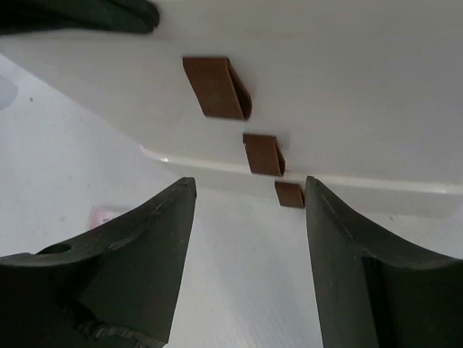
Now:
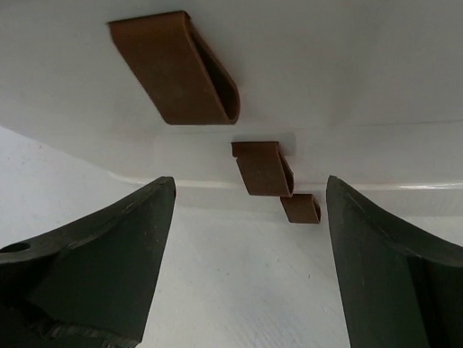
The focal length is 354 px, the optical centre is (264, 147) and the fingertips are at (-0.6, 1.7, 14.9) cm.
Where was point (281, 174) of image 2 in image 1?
[276, 161]
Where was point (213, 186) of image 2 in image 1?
[223, 166]
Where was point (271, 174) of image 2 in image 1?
[269, 160]
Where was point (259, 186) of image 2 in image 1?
[260, 167]
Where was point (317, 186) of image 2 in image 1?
[303, 176]
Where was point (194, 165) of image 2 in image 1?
[211, 147]
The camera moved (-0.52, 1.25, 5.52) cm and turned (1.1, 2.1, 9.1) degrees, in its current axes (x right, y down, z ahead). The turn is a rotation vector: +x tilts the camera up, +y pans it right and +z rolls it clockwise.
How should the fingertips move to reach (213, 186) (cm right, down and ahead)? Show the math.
In image 1: (223, 166)
Lens distortion: small
Without the rotation = (223, 166) rotated by (-1.1, -2.1, -9.1) degrees = (214, 180)
Shift in y = 180 - 186 = -6 px, too small to triangulate
Depth by eye ~ 22.5 cm
Right of the camera = (x - centre x) * depth / focal length = (213 - 264) * 22.5 / 354 = -3.2 cm
Down from the camera = (y - centre y) * depth / focal length = (186 - 147) * 22.5 / 354 = 2.5 cm
Offset = (right, down, depth) - fingertips = (-3.2, 2.5, 22.5) - (-0.6, 1.7, 14.9) = (-2.6, 0.8, 7.6) cm
Would closing now pinch that exact spot? no
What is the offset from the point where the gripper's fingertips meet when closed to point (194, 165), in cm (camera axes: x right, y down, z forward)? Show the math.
In image 1: (211, 147)
Lens distortion: small
Without the rotation = (211, 147) rotated by (-1.1, -2.1, -9.1) degrees = (199, 163)
Shift in x = 199 - 194 = 5 px, too small to triangulate
Depth by eye ~ 19.0 cm
Right of the camera = (x - centre x) * depth / focal length = (194 - 264) * 19.0 / 354 = -3.8 cm
Down from the camera = (y - centre y) * depth / focal length = (165 - 147) * 19.0 / 354 = 1.0 cm
Offset = (right, down, depth) - fingertips = (-3.8, 1.0, 19.0) - (-0.6, 1.7, 14.9) = (-3.2, -0.7, 4.1) cm
Would closing now pinch that exact spot? no
